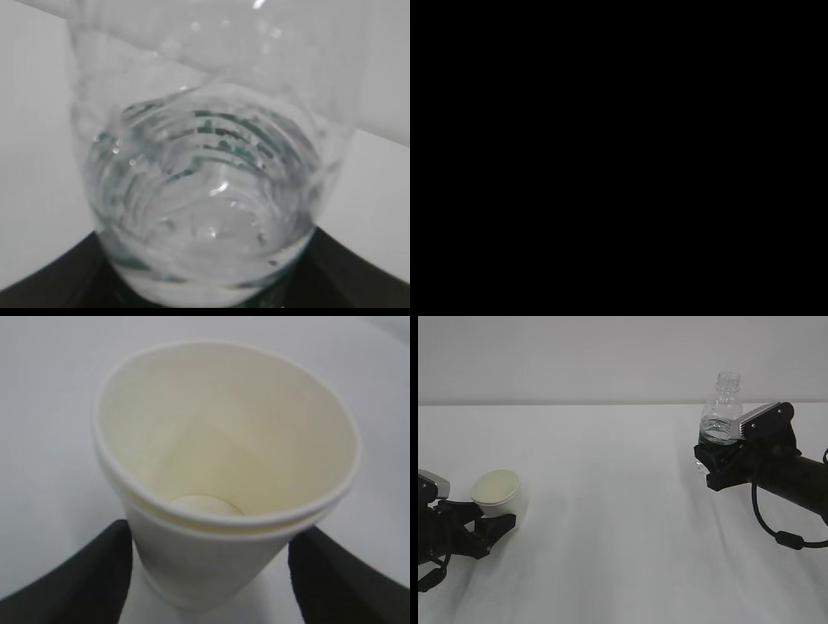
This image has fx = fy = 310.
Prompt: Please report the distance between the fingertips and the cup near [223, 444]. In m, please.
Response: approx. 0.043 m

